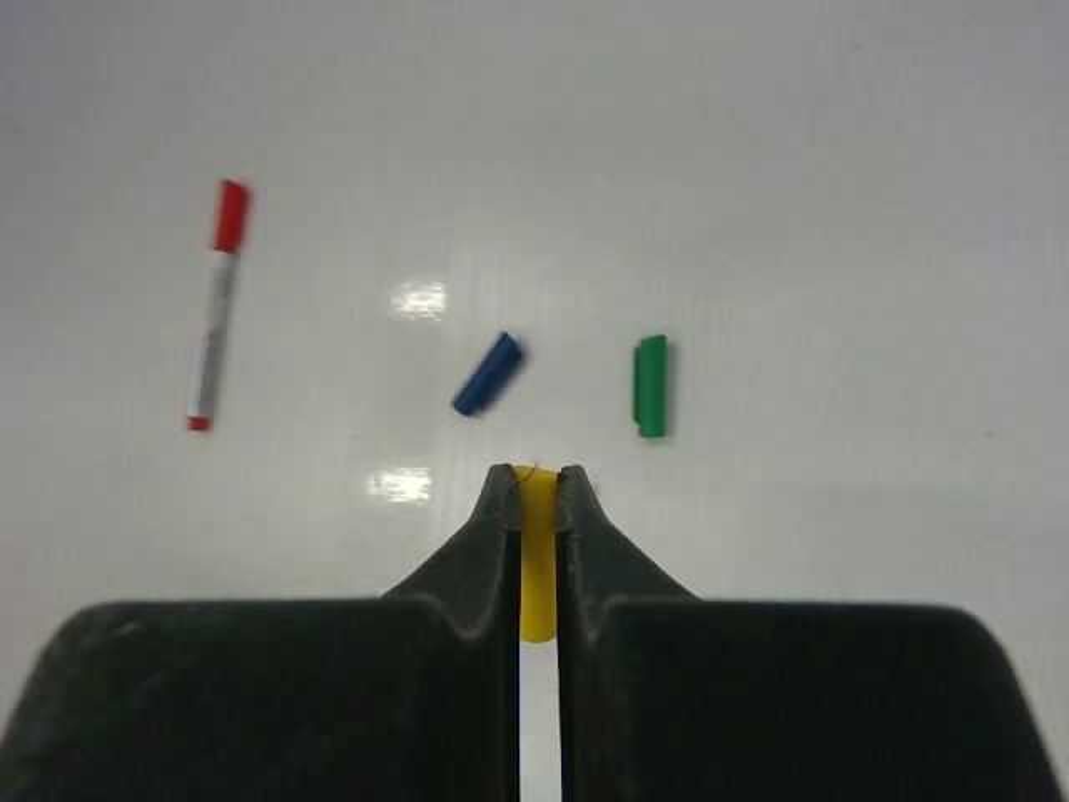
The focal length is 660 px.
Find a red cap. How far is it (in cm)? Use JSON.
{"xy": [231, 192], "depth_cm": 36.4}
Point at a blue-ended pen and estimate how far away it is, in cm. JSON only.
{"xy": [498, 366], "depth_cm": 29.3}
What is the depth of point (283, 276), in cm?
35.4
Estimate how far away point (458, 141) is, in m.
0.327
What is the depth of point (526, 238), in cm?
30.7
